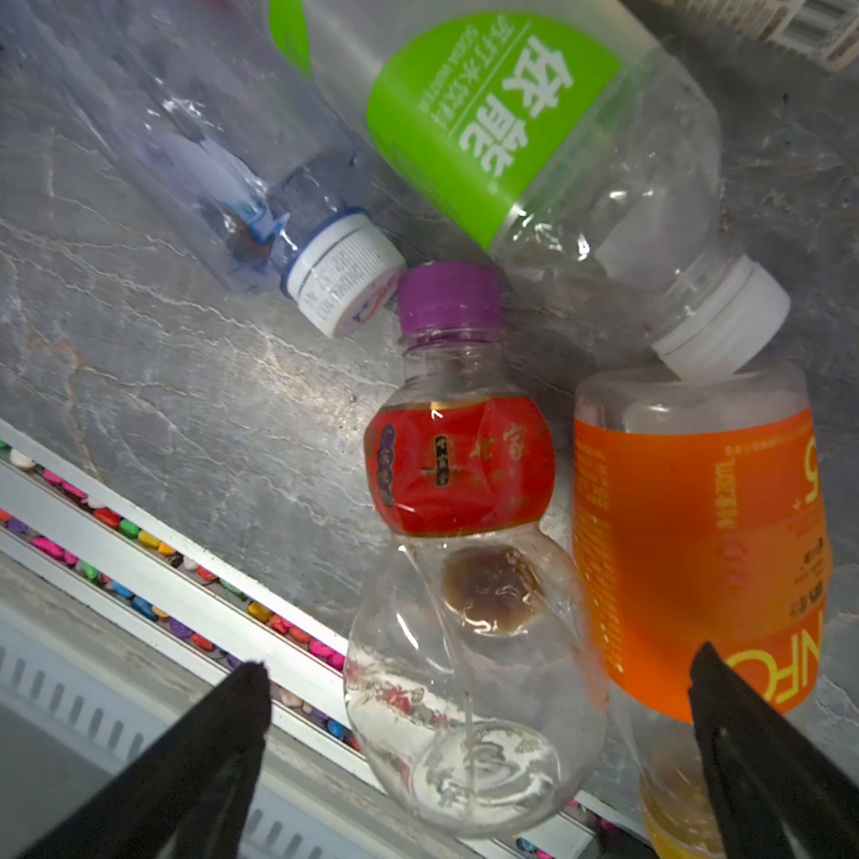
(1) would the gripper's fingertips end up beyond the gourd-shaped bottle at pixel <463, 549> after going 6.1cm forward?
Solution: Yep
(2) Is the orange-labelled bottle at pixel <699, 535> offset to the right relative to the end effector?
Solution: Yep
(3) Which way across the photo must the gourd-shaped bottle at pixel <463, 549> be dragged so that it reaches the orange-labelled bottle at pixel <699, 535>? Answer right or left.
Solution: right
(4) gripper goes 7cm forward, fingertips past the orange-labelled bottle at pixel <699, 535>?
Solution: Yep
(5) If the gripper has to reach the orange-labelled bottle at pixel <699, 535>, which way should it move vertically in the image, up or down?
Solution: up
